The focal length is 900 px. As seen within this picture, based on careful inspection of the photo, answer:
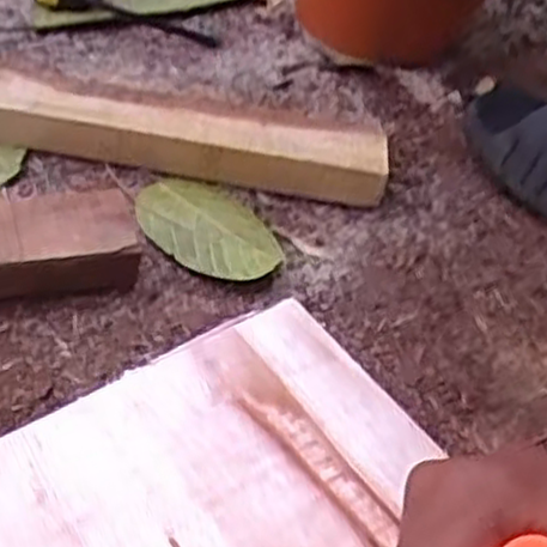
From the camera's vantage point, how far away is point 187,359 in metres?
0.486

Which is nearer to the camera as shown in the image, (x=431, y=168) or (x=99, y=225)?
(x=99, y=225)

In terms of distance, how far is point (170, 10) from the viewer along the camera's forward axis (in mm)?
877

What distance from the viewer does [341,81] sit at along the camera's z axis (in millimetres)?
831

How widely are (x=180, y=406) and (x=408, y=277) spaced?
25.3 centimetres

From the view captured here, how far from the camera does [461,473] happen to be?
0.279 metres

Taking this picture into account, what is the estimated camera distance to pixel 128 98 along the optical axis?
27.12 inches

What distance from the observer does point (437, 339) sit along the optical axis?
2.049 feet

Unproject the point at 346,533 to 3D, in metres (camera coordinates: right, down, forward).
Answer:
(0.035, 0.125, 0.436)

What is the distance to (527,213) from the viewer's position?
2.438ft

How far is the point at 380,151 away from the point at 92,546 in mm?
400

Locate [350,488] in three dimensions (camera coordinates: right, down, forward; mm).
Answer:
(38, 108, 454)

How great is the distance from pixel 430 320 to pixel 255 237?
0.435 ft

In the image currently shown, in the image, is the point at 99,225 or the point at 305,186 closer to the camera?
the point at 99,225

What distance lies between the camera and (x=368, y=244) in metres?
0.681

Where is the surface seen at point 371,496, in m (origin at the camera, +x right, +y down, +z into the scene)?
(0.048, 0.111, 0.453)

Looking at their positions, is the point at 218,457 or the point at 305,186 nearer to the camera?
the point at 218,457

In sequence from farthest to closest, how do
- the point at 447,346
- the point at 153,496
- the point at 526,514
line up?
the point at 447,346, the point at 153,496, the point at 526,514

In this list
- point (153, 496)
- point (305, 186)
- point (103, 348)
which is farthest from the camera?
point (305, 186)

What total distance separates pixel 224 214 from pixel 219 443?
241 millimetres

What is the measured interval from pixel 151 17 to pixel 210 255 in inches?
13.29

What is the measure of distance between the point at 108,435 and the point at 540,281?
37.7 cm

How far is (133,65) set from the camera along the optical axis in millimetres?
797
